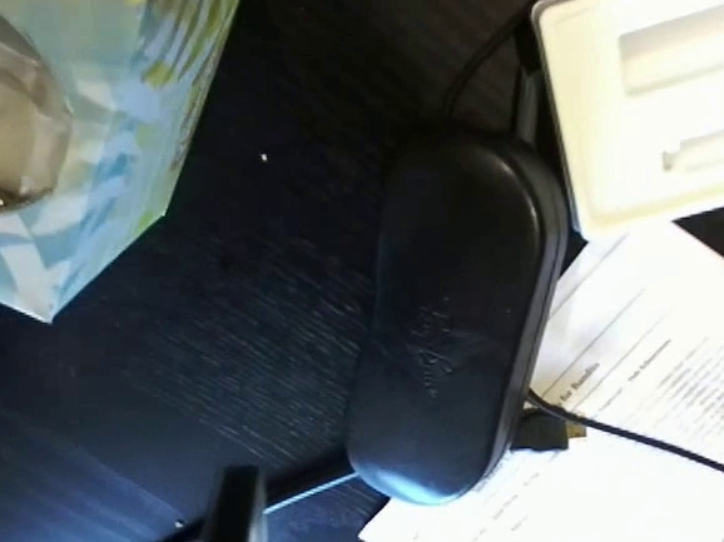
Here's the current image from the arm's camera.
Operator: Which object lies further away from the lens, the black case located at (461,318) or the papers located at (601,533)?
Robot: The papers.
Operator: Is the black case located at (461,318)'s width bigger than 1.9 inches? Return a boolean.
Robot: True
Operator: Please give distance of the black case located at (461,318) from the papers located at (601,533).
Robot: 16.4 centimeters.
